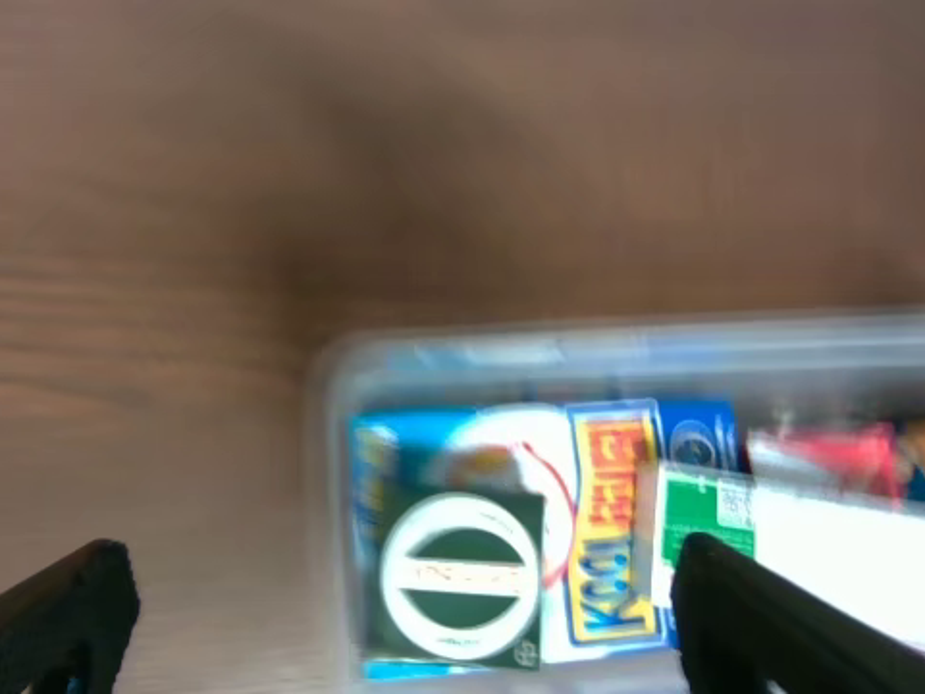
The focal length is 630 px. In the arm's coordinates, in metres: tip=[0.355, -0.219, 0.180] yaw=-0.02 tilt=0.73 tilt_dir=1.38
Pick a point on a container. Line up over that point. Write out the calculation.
Container: at (804, 369)
Going straight down, the gripper lands at: (316, 533)
Offset right in the picture ≈ 0.249 m
Offset up in the picture ≈ 0.084 m
Picture right, in the arm's axes = (cos(yaw), sin(yaw)) = (cos(-0.02), sin(-0.02)) = (1.000, -0.020)
Picture up, in the arm's axes = (-sin(yaw), cos(yaw)) = (0.020, 1.000)
Move = offset right * picture right + offset up * picture up = 0.249 * (1.000, -0.020) + 0.084 * (0.020, 1.000) = (0.251, 0.079) m
Target = tip + move = (0.355, -0.219) + (0.251, 0.079) = (0.606, -0.140) m
Distance to move = sqrt(0.251^2 + 0.079^2) = 0.263 m
Already lined up (within 0.02 m)? 0.263 >= 0.02, so no
